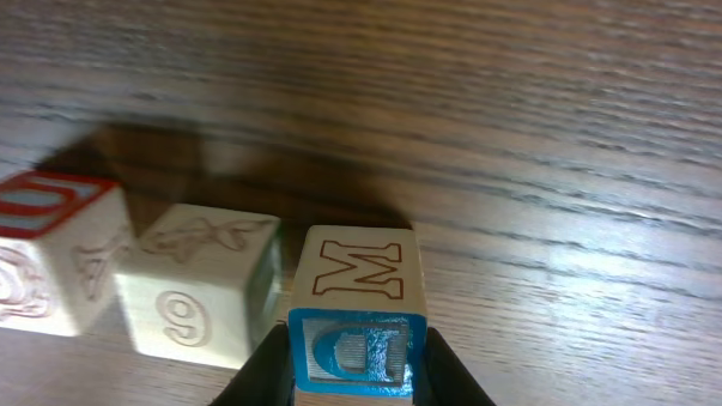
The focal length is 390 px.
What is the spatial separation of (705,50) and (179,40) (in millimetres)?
113

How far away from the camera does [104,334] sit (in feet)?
0.463

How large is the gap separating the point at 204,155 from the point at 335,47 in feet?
0.147

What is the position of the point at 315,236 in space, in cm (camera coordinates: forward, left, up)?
(10.1, 1.2, -0.9)

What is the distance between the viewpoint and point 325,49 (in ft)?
0.284

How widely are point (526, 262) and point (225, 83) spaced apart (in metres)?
0.092

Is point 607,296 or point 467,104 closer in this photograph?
point 467,104

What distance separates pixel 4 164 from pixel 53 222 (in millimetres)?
40

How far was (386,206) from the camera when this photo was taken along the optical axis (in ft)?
0.341

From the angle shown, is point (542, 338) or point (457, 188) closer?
point (457, 188)

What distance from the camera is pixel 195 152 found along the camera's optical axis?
0.102 m

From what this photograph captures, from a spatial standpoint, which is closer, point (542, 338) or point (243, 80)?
point (243, 80)

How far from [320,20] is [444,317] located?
90mm

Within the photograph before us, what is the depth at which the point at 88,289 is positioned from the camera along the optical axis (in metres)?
0.099

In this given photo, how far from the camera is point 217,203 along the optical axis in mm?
109

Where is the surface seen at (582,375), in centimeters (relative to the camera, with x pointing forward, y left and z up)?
(12.7, -7.2, -5.6)

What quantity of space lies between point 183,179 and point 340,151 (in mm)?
45

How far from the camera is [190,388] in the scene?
152 millimetres

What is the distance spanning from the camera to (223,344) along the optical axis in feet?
0.306

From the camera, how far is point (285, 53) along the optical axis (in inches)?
3.45

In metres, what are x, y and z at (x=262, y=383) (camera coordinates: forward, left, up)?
(0.066, 0.017, -0.031)
